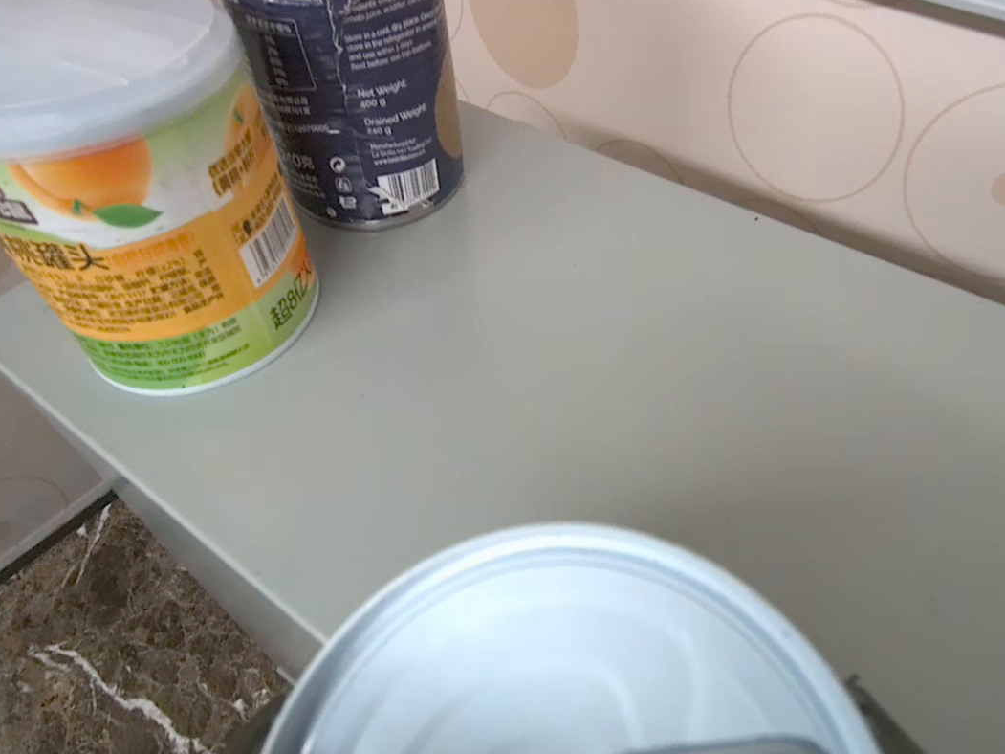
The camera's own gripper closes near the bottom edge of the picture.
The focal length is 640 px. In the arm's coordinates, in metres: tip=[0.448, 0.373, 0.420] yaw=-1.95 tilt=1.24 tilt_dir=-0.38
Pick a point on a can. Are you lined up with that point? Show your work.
Can: at (76, 98)
Spot straight below the gripper: (563, 722)
Offset right in the picture ≈ -0.106 m
Offset up in the picture ≈ 0.105 m
Picture right, in the arm's axes = (cos(yaw), sin(yaw)) = (cos(-1.95), sin(-1.95)) = (-0.370, -0.929)
Picture up, in the arm's axes = (-sin(yaw), cos(yaw)) = (0.929, -0.370)
Move = offset right × picture right + offset up × picture up = -0.106 × (-0.370, -0.929) + 0.105 × (0.929, -0.370) = (0.137, 0.060) m
Target = tip + move = (0.448, 0.373) + (0.137, 0.060) = (0.585, 0.433) m
Length of the move = √(0.137² + 0.060²) = 0.150 m
Lined up (within 0.02 m)? 0.150 ≥ 0.02, so no
